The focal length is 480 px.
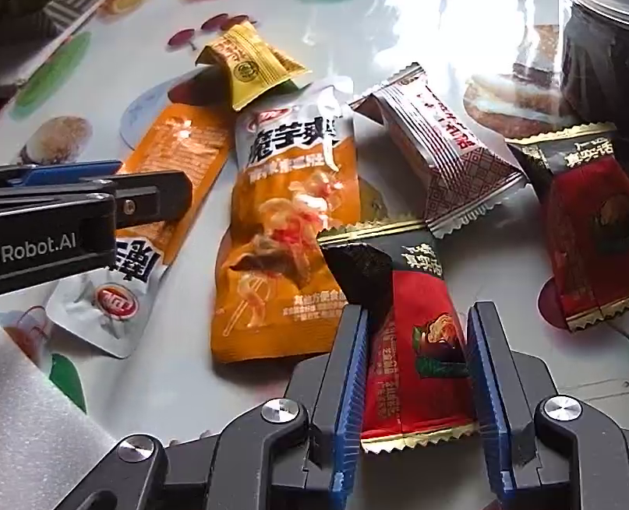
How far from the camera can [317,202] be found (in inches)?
6.30

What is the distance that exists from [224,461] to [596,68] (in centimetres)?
15.6

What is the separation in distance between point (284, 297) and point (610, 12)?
130 mm

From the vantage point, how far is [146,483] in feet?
0.221

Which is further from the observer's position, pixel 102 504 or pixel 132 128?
pixel 132 128

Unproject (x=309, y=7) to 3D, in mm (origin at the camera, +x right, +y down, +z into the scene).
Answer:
(-8, -143, 255)

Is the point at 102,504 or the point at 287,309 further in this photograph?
the point at 287,309

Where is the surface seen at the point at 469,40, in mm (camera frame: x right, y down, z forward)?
(68, -97, 192)

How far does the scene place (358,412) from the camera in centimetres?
9.5

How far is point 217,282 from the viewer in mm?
164

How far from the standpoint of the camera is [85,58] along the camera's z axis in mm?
338

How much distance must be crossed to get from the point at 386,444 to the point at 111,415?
10.5cm

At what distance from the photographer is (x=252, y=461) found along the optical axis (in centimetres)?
7.3

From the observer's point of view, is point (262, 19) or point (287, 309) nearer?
point (287, 309)

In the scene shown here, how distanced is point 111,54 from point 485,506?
0.361 metres

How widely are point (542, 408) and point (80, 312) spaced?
0.180 meters

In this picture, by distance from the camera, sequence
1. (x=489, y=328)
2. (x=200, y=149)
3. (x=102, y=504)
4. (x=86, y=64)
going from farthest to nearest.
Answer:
(x=86, y=64) → (x=200, y=149) → (x=489, y=328) → (x=102, y=504)

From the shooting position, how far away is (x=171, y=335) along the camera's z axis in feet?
0.540

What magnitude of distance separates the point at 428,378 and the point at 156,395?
0.095m

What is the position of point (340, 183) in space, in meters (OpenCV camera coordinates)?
(0.009, -0.025, 0.164)

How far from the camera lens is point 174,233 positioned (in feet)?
0.610

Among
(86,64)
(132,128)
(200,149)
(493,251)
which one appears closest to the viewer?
(493,251)

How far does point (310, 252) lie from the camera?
151 mm
